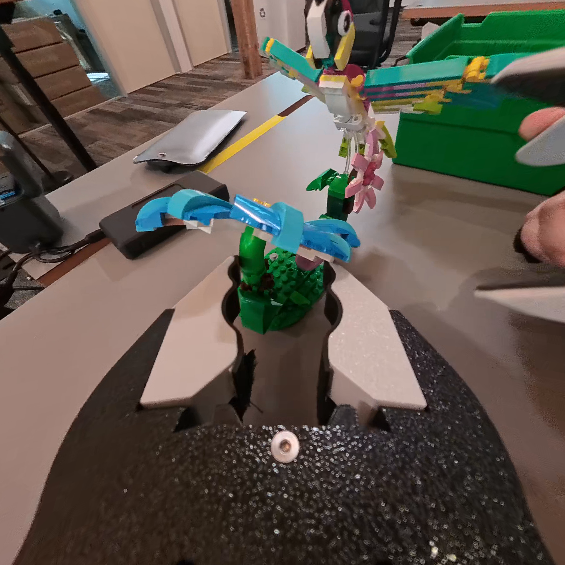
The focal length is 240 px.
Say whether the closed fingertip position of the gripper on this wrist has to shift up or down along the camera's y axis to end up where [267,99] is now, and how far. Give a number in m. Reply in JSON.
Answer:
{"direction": "up", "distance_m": 0.357}

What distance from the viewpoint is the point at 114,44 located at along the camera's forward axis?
2.81 metres

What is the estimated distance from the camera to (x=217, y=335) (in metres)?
0.08

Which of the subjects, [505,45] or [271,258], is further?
[505,45]

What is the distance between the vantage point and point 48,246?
256mm

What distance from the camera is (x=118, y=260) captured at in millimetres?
238

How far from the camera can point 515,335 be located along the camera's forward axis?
0.526 feet

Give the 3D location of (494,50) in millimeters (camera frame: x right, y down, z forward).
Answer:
(276, -301, 308)

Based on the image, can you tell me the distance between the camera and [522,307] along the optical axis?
74 mm

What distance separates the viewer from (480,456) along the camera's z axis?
52 millimetres

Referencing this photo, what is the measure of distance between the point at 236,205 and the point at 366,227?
0.584ft

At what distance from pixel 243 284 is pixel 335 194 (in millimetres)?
119

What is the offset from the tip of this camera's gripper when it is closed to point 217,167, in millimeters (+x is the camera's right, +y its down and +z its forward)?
(-91, -147, 182)

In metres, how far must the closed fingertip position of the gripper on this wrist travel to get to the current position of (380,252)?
0.11

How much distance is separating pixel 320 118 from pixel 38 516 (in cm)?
49.9

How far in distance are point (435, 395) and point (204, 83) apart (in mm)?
4116

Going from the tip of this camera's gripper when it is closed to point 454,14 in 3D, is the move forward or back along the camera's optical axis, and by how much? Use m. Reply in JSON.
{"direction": "forward", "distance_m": 0.925}

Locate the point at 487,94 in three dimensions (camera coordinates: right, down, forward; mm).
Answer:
(107, -98, 124)

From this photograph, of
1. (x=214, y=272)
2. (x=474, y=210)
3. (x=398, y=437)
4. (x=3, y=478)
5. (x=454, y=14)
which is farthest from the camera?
(x=454, y=14)

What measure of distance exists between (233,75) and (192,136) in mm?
3780

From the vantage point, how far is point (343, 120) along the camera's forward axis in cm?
16.5

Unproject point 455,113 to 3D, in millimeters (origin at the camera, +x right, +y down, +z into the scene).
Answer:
(166, -163, 228)

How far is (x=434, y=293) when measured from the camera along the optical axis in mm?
185

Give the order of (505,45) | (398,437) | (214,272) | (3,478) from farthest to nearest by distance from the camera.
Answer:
(505,45) > (3,478) > (214,272) > (398,437)

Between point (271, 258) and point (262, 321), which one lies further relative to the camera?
point (271, 258)

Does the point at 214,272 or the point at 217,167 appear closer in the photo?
the point at 214,272

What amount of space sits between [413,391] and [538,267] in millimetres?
215
